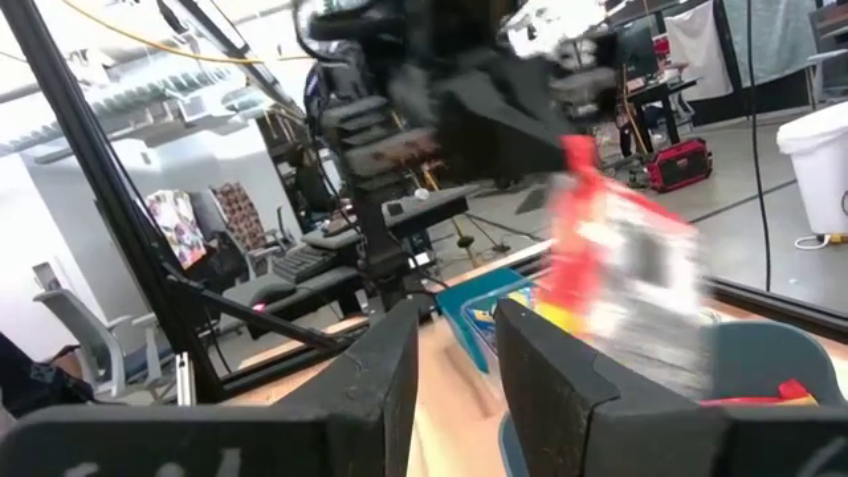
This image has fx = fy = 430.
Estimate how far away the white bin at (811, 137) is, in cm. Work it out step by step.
Physical size: about 58.6 cm
Edges: (812, 114), (812, 229)
Size in the image = 229 - 114 = 115 px
Depth = focal length * physical size / size in the image = 430 * 58.6 / 115 = 219.1 cm
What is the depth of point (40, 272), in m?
3.185
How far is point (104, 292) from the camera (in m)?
3.794
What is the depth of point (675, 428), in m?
0.043
